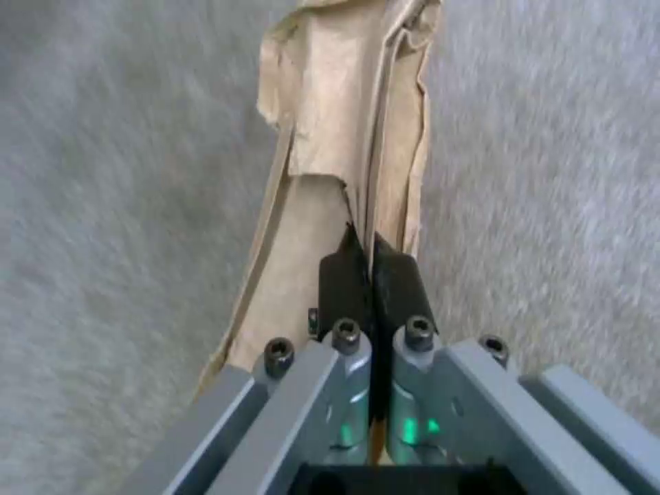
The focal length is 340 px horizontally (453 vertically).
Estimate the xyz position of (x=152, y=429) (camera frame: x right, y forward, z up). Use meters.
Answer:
(-0.098, 0.183, -0.075)

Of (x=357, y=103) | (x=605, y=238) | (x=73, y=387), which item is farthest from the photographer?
(x=605, y=238)

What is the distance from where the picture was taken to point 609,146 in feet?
0.779

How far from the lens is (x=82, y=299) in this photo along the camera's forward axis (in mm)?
195

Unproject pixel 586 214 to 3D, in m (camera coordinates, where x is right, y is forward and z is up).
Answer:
(0.174, 0.225, 0.018)

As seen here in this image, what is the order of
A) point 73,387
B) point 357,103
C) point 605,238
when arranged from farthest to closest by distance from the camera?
1. point 605,238
2. point 73,387
3. point 357,103

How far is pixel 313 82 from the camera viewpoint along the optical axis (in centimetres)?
14.2

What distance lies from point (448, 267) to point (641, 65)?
0.661 ft

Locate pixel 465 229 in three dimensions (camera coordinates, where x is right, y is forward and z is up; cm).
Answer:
(8.8, 21.8, 0.9)

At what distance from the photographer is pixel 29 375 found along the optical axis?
0.605 ft

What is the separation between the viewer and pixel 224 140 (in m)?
0.221

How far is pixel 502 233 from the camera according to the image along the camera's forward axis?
219mm

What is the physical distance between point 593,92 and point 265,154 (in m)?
0.243

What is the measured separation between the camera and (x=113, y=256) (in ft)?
0.658

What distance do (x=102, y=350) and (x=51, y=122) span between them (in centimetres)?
12.0

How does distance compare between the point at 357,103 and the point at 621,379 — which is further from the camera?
the point at 621,379

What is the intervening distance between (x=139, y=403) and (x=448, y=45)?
10.68 inches

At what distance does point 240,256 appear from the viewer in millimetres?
205

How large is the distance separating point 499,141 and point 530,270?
0.230ft

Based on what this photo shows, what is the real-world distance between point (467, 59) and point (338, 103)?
6.08 inches

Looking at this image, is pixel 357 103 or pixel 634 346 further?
pixel 634 346

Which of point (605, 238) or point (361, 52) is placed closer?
point (361, 52)

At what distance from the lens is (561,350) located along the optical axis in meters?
0.205
